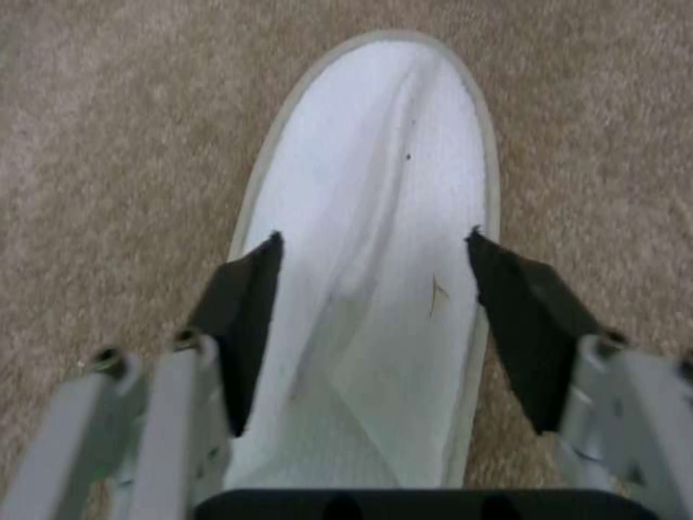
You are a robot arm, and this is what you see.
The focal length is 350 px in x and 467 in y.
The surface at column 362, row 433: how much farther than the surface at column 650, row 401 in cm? 6.2
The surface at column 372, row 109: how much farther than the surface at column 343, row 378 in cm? 4.3
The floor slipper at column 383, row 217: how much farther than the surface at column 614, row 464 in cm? 8.1
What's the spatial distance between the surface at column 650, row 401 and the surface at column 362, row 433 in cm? 8.4
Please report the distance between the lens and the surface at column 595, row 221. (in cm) 16.9
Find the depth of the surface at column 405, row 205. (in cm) 15.5
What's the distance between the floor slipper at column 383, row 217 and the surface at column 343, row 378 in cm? 5.4
